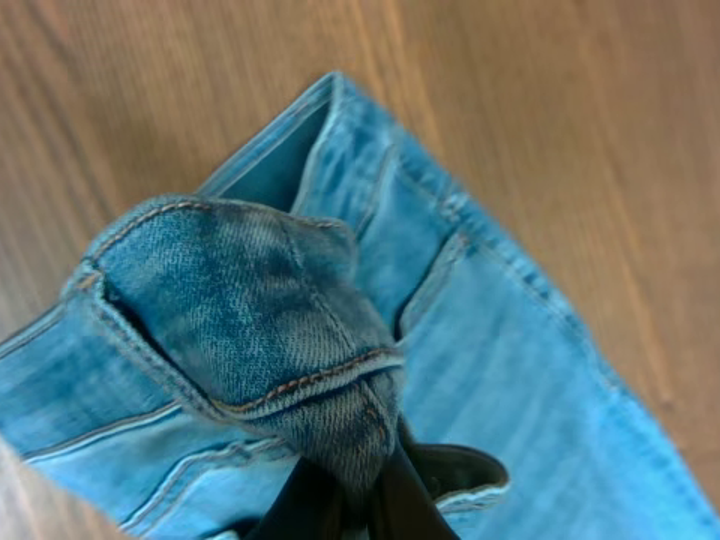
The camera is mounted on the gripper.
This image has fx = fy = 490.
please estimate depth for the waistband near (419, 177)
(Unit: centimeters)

It's about 26.9 centimeters away.

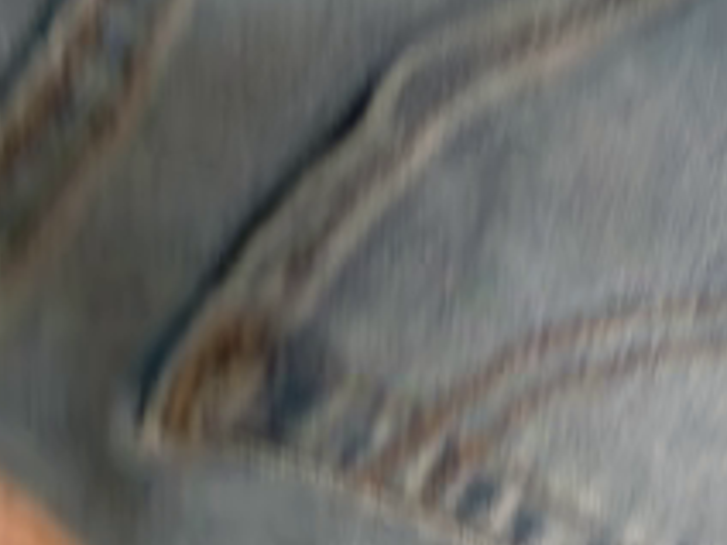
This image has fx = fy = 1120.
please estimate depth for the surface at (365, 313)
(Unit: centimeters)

It's about 15.7 centimeters away.

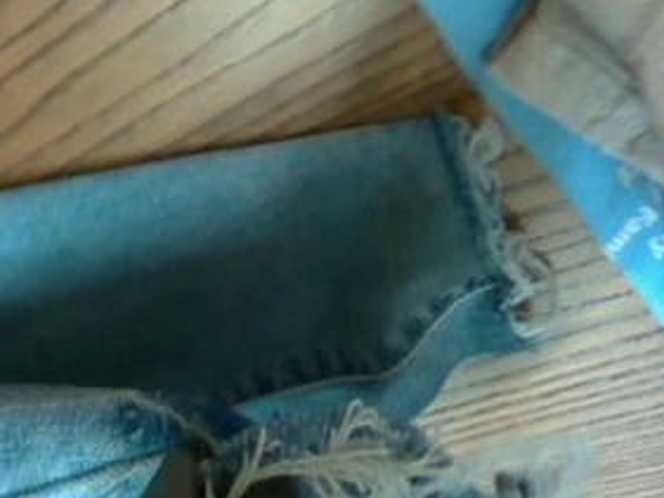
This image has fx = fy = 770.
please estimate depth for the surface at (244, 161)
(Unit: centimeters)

It's about 20.5 centimeters away.

